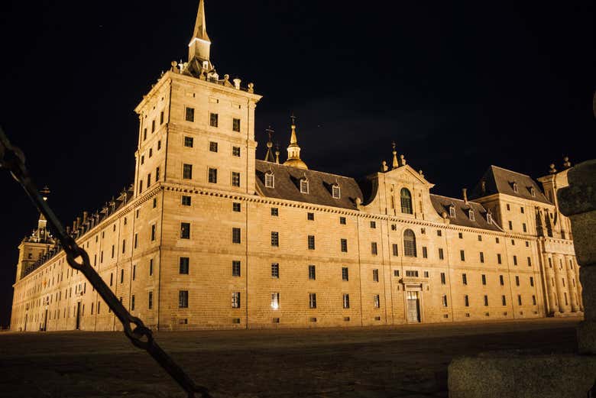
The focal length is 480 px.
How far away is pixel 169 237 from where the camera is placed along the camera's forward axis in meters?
39.9

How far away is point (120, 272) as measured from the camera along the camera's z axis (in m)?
48.9

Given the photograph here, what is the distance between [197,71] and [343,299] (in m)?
27.7

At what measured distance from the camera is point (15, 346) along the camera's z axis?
19.3m

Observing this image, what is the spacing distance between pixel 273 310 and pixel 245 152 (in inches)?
606

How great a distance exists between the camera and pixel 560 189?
4.54 meters

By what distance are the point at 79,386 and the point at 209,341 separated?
14406 mm

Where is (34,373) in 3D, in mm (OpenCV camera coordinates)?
(-4672, 3092, 8438)

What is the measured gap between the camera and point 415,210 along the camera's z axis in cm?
5769

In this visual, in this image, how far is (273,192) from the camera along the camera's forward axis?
157ft

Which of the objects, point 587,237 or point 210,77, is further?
point 210,77

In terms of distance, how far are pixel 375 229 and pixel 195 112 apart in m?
23.3

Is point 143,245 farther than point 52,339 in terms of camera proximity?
Yes

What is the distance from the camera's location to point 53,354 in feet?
45.4

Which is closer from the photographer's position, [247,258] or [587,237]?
[587,237]

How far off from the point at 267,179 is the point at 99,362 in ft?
127

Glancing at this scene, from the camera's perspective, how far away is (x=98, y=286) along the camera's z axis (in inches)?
120

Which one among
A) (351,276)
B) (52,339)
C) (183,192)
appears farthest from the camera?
(351,276)

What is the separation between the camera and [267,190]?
47625 millimetres

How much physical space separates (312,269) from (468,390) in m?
43.5

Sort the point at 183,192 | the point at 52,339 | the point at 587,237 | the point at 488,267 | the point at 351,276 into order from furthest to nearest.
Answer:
the point at 488,267 → the point at 351,276 → the point at 183,192 → the point at 52,339 → the point at 587,237

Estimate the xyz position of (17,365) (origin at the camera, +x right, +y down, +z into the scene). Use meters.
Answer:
(-6.00, 3.57, 10.18)

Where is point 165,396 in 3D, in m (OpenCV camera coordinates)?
(-1.59, 2.36, 5.69)
